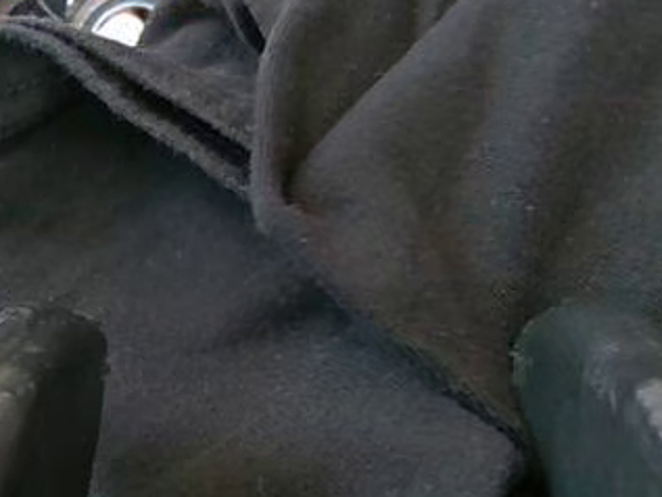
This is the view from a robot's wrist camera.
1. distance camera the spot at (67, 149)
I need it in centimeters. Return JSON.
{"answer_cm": 13.2}
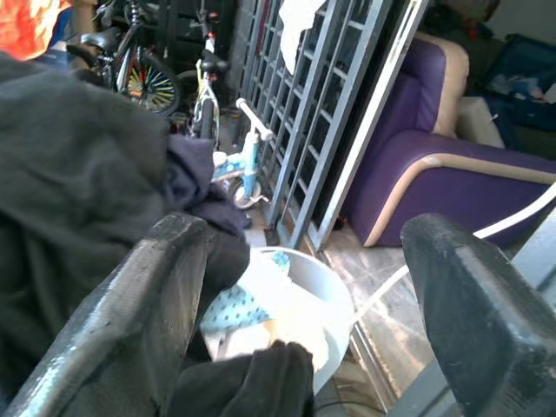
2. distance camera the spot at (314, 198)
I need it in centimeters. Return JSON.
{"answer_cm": 114.4}
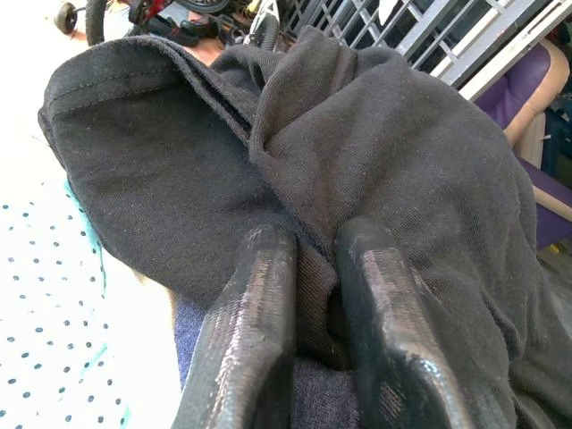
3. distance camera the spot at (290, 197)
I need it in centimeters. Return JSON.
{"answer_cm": 9.8}
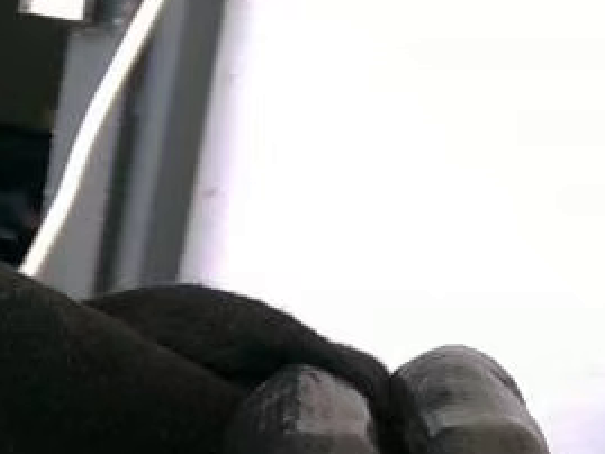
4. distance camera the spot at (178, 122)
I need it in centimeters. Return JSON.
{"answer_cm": 64.6}
